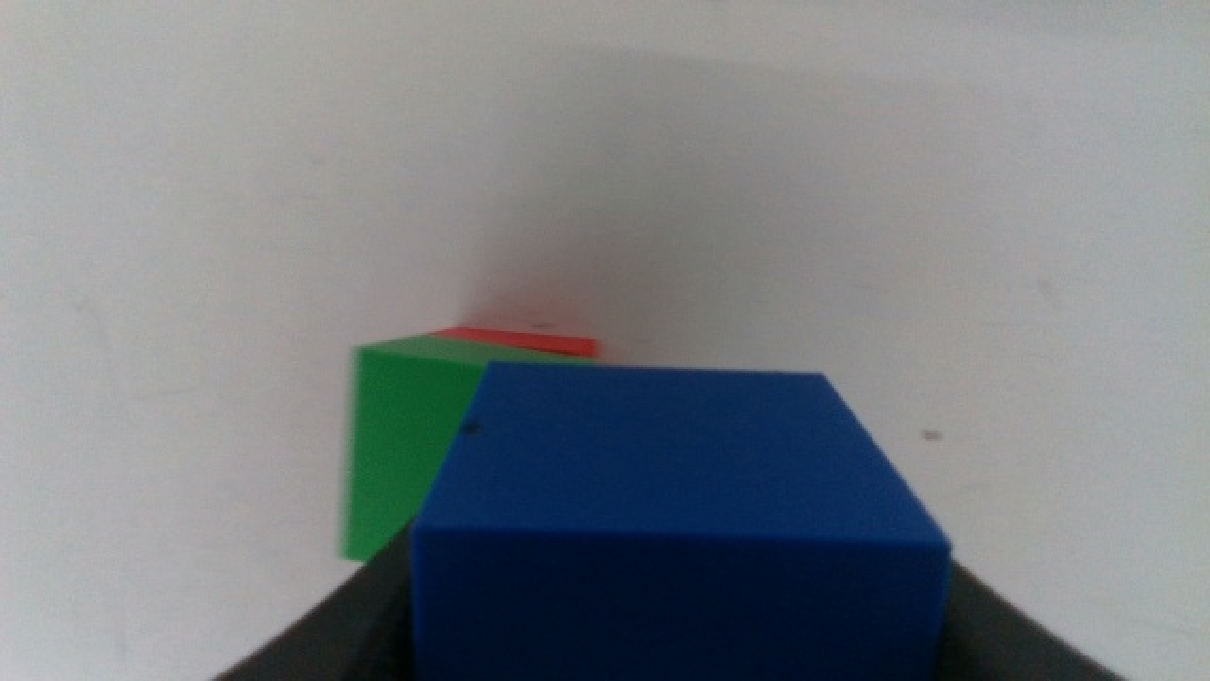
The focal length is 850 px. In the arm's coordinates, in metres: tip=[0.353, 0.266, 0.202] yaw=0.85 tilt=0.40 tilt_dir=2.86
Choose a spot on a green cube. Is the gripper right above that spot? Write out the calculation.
Green cube: at (418, 375)
Going straight down, the gripper lands at: (653, 566)
Gap right in the image ≈ -0.054 m
Gap up in the image ≈ 0.023 m
Image right, in the arm's axes = (cos(yaw), sin(yaw)) = (cos(0.85), sin(0.85)) = (0.660, 0.751)
Image up, in the arm's axes = (-sin(yaw), cos(yaw)) = (-0.751, 0.660)
Move = gap right × image right + gap up × image up = -0.054 × (0.660, 0.751) + 0.023 × (-0.751, 0.660) = (-0.053, -0.025) m
New position = tip + move = (0.353, 0.266) + (-0.053, -0.025) = (0.300, 0.241) m
Distance to move = √((-0.053)² + (-0.025)²) = 0.059 m
Lined up (within 0.02 m)? 0.059 ≥ 0.02, so no
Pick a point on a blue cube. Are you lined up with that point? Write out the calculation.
Blue cube: at (677, 530)
Going straight down, the gripper lands at: (653, 566)
Gap right in the image ≈ 0.007 m
Gap up in the image ≈ 0.012 m
Image right, in the arm's axes = (cos(yaw), sin(yaw)) = (cos(0.85), sin(0.85)) = (0.660, 0.751)
Image up, in the arm's axes = (-sin(yaw), cos(yaw)) = (-0.751, 0.660)
Move = gap right × image right + gap up × image up = 0.007 × (0.660, 0.751) + 0.012 × (-0.751, 0.660) = (-0.004, 0.013) m
New position = tip + move = (0.353, 0.266) + (-0.004, 0.013) = (0.349, 0.279) m
Distance to move = √((-0.004)² + 0.013²) = 0.014 m
Lined up (within 0.02 m)? 0.014 < 0.02, so yes
